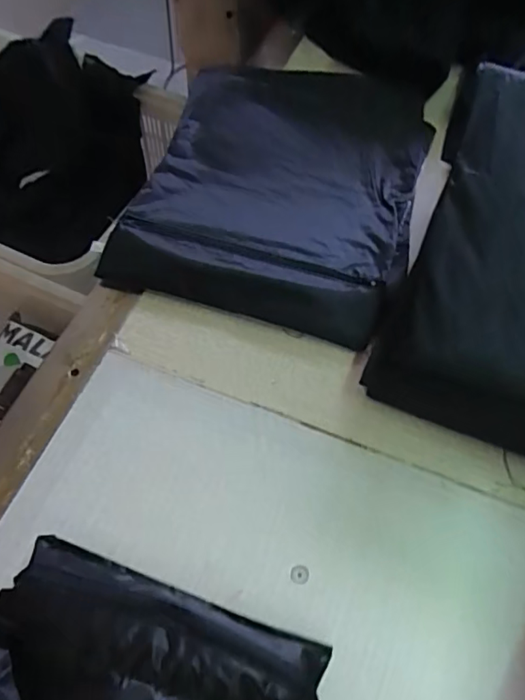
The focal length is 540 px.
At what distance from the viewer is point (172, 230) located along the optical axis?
552 mm

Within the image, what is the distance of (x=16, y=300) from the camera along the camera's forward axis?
42.61 inches

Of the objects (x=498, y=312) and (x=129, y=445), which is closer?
(x=498, y=312)

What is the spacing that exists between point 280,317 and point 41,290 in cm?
67.7

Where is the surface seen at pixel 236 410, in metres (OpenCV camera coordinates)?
(-0.023, 0.054, 0.475)

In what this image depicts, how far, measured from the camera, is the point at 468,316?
426 millimetres

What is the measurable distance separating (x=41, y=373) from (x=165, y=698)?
297mm

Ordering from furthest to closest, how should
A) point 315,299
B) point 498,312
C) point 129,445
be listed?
point 315,299 > point 129,445 > point 498,312

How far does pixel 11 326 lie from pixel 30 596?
2.653 ft

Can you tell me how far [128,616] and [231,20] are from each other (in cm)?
120.3

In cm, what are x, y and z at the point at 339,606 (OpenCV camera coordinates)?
(5.8, 19.4, 39.7)

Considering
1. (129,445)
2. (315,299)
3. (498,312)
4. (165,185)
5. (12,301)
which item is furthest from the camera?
(12,301)

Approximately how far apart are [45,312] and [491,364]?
35.47 inches

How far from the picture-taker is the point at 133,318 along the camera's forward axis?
0.518 metres

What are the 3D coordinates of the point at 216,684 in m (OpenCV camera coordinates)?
(-0.030, 0.214, 0.336)

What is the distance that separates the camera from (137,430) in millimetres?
462

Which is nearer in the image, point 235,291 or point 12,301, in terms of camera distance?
point 235,291

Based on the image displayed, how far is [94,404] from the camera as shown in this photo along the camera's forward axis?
473mm

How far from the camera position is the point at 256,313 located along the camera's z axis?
1.699ft

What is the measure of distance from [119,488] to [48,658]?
12.9 centimetres

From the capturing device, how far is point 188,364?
0.492 m

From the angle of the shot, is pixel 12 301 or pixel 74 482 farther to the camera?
pixel 12 301

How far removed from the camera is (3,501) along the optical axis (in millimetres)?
432
